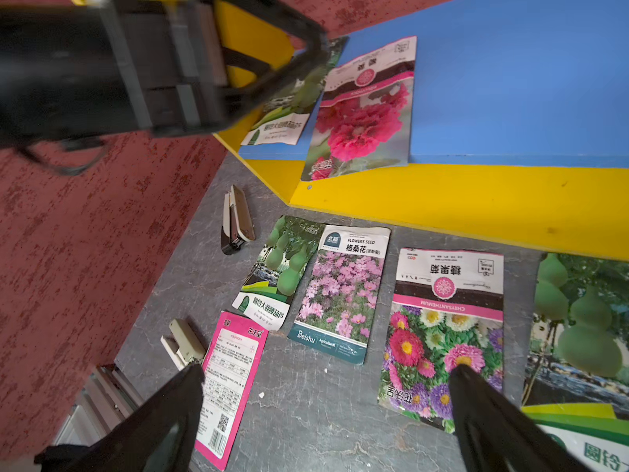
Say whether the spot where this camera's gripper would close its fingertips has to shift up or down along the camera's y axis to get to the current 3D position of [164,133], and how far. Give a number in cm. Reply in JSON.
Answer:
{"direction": "up", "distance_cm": 9.4}

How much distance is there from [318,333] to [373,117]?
255mm

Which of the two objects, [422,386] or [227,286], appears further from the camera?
[227,286]

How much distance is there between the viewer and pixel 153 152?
2.142 ft

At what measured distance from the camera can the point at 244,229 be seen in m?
0.507

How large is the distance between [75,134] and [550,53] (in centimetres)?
32.4

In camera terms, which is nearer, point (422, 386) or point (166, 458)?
point (166, 458)

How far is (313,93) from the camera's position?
345 mm

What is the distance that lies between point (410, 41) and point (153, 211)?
649 mm

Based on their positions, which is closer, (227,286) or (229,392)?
(229,392)

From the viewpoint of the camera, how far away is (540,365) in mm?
234

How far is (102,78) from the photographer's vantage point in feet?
0.414

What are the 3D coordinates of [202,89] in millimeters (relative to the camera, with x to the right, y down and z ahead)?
(-48, -59, 113)

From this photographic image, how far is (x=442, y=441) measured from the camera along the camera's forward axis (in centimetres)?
24.9

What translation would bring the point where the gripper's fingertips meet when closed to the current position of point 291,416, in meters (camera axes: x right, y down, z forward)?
(-0.030, 0.159, 0.236)

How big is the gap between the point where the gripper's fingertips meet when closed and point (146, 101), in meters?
0.132

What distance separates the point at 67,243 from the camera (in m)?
0.547

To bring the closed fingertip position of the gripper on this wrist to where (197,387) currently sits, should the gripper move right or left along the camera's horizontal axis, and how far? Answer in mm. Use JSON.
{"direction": "left", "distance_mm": 44}

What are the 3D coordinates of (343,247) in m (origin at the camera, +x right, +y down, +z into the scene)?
(0.044, 0.016, 0.392)

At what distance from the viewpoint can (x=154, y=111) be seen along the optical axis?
0.396 ft

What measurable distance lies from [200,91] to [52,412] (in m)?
0.769

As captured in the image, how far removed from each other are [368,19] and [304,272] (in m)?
0.448

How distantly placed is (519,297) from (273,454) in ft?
1.061

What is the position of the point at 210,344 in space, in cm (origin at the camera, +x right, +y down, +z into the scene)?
(-17.6, 17.1, 45.6)

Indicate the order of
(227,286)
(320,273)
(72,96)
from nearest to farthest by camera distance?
(72,96)
(320,273)
(227,286)

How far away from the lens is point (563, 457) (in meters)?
0.059

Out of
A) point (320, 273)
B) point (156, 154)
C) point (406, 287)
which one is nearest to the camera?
point (406, 287)
